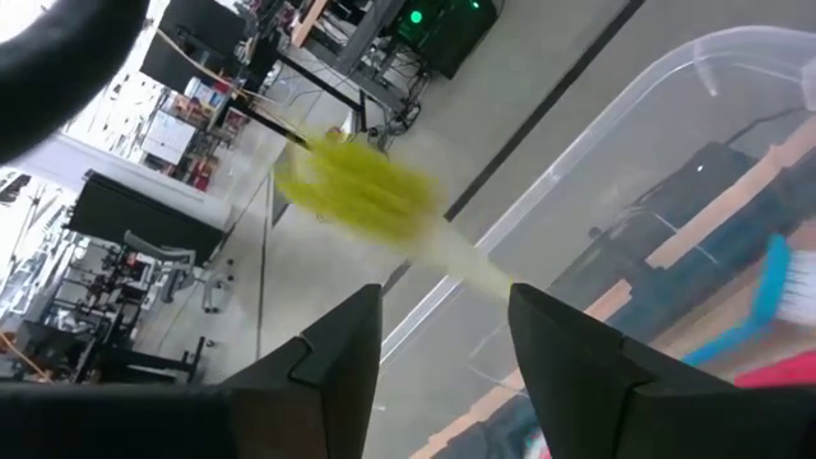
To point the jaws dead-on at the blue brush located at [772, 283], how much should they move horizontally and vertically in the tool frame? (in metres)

You'd move 0.167 metres to the right and 0.036 metres down.

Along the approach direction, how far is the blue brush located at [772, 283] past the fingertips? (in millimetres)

84 millimetres along the approach axis.

